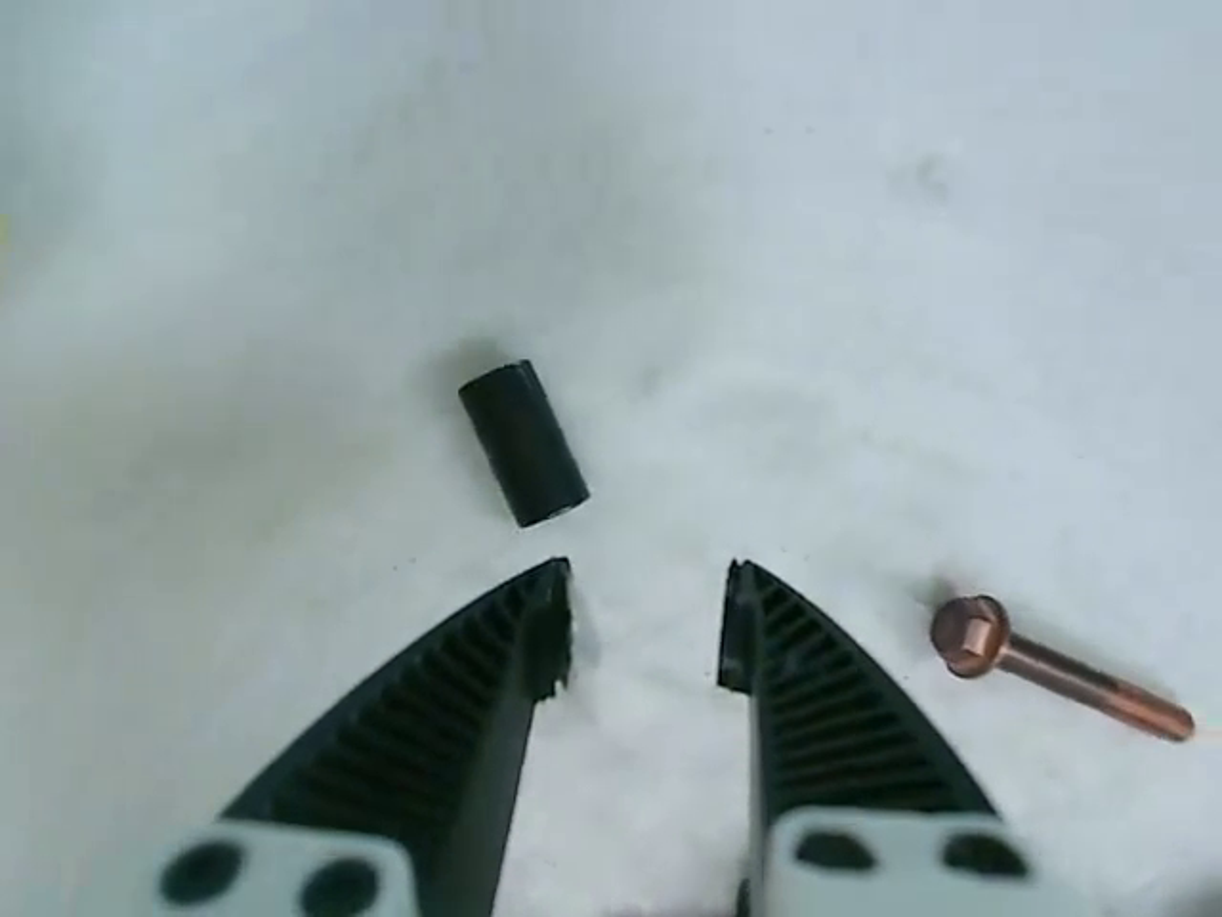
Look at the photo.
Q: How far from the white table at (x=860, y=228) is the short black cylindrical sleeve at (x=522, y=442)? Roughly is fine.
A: Close to 97 mm.
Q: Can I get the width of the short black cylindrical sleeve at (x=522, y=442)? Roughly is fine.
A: It's about 17 mm across.
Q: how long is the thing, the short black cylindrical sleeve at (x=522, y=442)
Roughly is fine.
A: About 33 mm.
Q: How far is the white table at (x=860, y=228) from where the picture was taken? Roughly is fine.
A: I'd say 207 mm.
